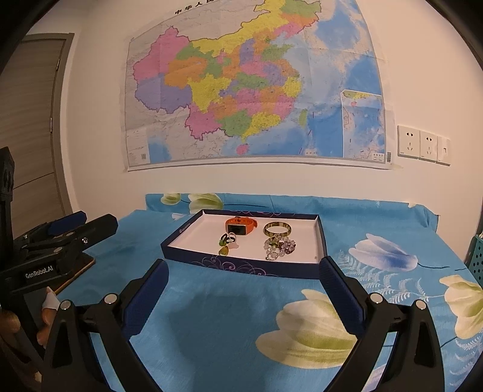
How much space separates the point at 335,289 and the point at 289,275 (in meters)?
0.196

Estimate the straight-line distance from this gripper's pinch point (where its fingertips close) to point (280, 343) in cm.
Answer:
12.7

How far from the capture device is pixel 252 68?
40.1cm

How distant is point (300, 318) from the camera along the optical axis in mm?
194

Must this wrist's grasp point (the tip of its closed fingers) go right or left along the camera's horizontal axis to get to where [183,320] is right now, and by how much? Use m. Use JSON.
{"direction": "left", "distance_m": 0.078}

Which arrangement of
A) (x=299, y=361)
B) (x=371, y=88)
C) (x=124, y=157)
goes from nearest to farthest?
(x=299, y=361), (x=371, y=88), (x=124, y=157)

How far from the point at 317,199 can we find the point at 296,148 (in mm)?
150

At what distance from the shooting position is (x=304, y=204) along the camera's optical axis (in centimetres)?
48.0

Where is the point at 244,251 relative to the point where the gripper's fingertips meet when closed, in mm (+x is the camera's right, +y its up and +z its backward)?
(2, -45, -217)

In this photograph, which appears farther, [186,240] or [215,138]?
[215,138]

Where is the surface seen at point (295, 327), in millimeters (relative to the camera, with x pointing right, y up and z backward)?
(63, -142, -182)

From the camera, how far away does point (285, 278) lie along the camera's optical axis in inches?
10.56

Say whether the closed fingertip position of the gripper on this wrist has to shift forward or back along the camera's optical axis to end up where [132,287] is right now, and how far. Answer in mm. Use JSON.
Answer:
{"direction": "back", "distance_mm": 58}

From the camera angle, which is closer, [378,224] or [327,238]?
[327,238]

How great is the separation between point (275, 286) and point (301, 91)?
0.455 m

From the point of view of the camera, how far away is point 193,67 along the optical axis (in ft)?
1.438

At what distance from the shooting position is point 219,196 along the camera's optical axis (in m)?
0.553

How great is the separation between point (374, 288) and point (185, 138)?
0.609 metres

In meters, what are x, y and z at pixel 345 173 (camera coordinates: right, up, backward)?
(0.277, 0.093, -0.440)

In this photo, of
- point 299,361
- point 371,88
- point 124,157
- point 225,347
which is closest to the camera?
point 299,361

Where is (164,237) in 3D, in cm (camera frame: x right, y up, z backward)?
(-18.3, -6.9, -40.4)

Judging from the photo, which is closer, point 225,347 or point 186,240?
point 225,347

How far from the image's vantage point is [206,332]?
0.604 feet

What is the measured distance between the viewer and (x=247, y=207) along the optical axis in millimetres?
525

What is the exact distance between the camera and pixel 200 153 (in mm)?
539

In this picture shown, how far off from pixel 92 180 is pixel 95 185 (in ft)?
0.131

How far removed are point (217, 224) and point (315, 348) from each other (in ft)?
1.190
